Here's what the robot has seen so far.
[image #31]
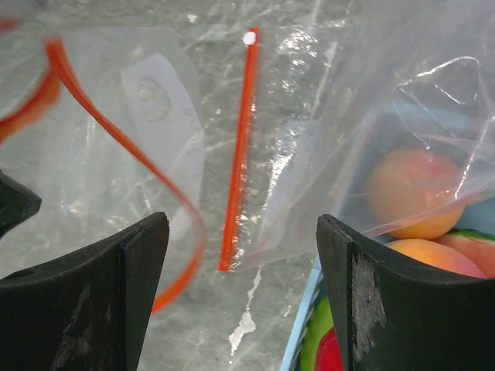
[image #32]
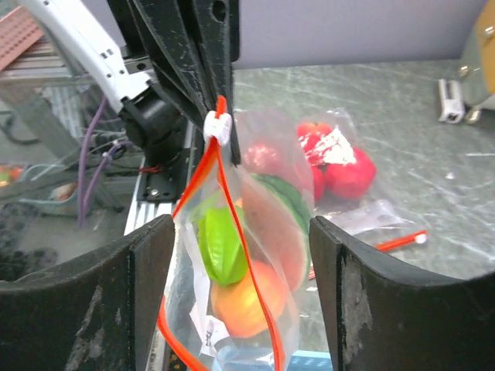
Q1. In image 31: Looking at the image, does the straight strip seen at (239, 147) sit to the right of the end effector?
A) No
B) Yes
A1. A

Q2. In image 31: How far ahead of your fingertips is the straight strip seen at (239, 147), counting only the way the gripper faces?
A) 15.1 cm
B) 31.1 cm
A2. A

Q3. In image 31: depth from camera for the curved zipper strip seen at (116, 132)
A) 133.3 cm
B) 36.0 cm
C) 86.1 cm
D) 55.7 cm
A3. B

